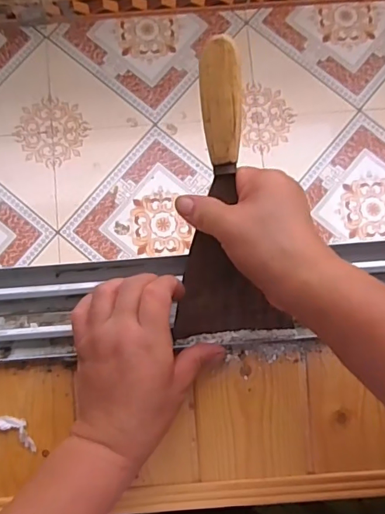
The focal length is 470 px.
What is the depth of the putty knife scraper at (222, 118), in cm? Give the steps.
Endpoints: (213, 36), (244, 330)
Real size ≈ 21.3 cm
Size in pixels = √((244 − 213)² + (330 − 36)²) = 296 px
Depth = focal length × real size ÷ size in pixels = 470 × 21.3 ÷ 296 = 33.8 cm
